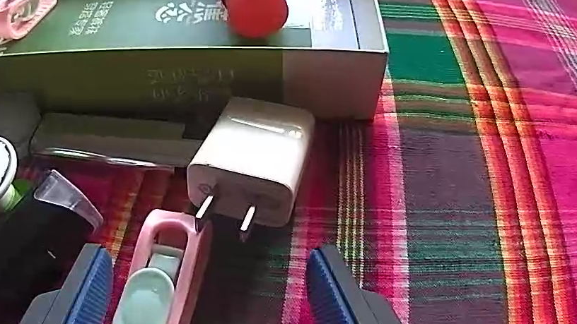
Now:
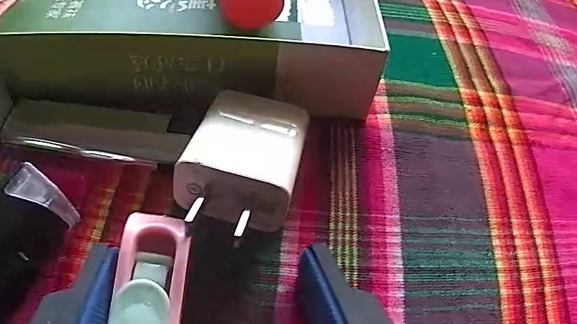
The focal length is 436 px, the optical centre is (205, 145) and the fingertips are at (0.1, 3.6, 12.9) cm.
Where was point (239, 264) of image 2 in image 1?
[249, 260]
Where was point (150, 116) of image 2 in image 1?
[165, 124]
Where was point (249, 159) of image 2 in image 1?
[255, 159]
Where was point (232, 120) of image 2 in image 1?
[242, 124]
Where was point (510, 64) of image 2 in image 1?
[518, 57]
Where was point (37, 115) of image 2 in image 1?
[63, 127]
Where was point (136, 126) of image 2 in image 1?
[154, 134]
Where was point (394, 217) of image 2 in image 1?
[399, 211]
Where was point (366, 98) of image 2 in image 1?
[371, 98]
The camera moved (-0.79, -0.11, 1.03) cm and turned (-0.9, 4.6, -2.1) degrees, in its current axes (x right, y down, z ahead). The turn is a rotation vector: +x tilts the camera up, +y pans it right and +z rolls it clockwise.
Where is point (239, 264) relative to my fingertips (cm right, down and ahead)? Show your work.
Match in image 1: (249, 260)
Lens distortion: small
Without the rotation = (249, 260) rotated by (0.9, -4.6, 2.1) degrees = (210, 253)
Disparity in x = 210 − 239 = -29 px
Pixels from centre = 210 − 205 = 5 px
Depth = (focal length × move right − pixels from centre × move ahead) ÷ disparity = (436 × (-0.79) − 5 × 1.03) ÷ (-29) = (-344.44 − 5.15) ÷ (-29) = -349.59 ÷ (-29) = 12.1 cm
Right of the camera = (x − centre x) × depth ÷ focal length = (239 − 205) × 12.1 ÷ 436 = 0.9 cm
Down from the camera = (y − centre y) × depth ÷ focal length = (264 − 145) × 12.1 ÷ 436 = 3.3 cm
From the fingertips = (right, down, depth) − fingertips = (0.9, 3.3, 12.1) − (0.1, 3.6, 12.9) = (0.8, -0.3, -0.8) cm
Between the fingers? yes
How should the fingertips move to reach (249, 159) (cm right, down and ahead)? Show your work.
Match in image 1: (255, 159)
Lens distortion: small
Without the rotation = (255, 159) rotated by (0.9, -4.6, 2.1) degrees = (219, 153)
Disparity in x = 219 − 249 = -30 px
Pixels from centre = 219 − 205 = 14 px
Depth = (focal length × move right − pixels from centre × move ahead) ÷ disparity = (436 × (-0.79) − 14 × 1.03) ÷ (-30) = (-344.44 − 14.42) ÷ (-30) = -358.86 ÷ (-30) = 12.0 cm
Right of the camera = (x − centre x) × depth ÷ focal length = (249 − 205) × 12.0 ÷ 436 = 1.2 cm
Down from the camera = (y − centre y) × depth ÷ focal length = (159 − 145) × 12.0 ÷ 436 = 0.4 cm
From the fingertips = (right, down, depth) − fingertips = (1.2, 0.4, 12.0) − (0.1, 3.6, 12.9) = (1.1, -3.2, -0.9) cm
Between the fingers? no
